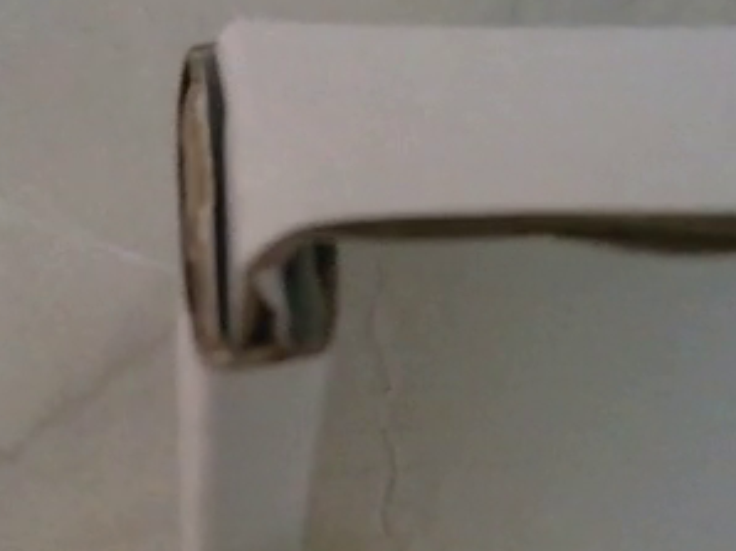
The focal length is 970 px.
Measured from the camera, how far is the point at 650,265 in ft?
0.488

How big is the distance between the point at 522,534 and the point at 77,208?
0.252 ft

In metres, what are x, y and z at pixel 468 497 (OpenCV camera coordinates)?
(0.014, 0.031, 0.138)

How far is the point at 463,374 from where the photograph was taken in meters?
0.139

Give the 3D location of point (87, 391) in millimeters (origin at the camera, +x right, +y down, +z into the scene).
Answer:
(-37, 15, 123)

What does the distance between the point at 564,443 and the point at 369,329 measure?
0.033m

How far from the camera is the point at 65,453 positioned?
0.400 ft

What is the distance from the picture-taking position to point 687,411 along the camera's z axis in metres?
0.149

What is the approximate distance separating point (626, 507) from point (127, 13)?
0.323 feet

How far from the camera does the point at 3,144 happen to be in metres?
0.123

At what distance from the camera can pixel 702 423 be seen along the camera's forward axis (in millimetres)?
149

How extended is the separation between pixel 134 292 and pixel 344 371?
3.1cm

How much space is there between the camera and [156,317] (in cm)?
12.7

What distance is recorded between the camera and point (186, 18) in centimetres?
13.1

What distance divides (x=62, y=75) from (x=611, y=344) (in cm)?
8.5

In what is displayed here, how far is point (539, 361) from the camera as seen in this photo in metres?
0.142

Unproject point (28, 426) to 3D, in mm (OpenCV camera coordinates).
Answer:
(-44, 19, 121)
